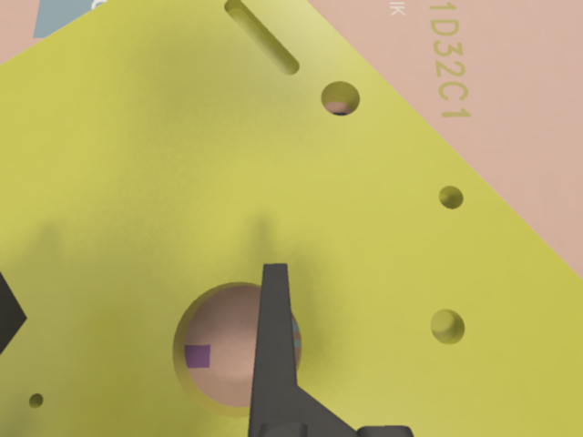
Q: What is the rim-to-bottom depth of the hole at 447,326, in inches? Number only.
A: 0.2
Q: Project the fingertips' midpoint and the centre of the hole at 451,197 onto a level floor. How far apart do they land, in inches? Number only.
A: 3.7
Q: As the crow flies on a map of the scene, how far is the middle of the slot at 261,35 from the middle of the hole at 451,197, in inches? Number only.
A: 3.5
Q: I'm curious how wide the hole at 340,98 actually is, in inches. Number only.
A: 0.5
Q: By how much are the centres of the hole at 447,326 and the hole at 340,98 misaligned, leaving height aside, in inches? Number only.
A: 3.2
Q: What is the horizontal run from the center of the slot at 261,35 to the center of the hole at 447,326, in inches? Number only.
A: 4.6
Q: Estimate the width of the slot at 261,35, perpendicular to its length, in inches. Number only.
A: 0.3
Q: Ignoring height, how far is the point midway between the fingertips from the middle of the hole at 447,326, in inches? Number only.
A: 3.3
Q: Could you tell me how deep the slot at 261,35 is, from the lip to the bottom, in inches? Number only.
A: 0.2
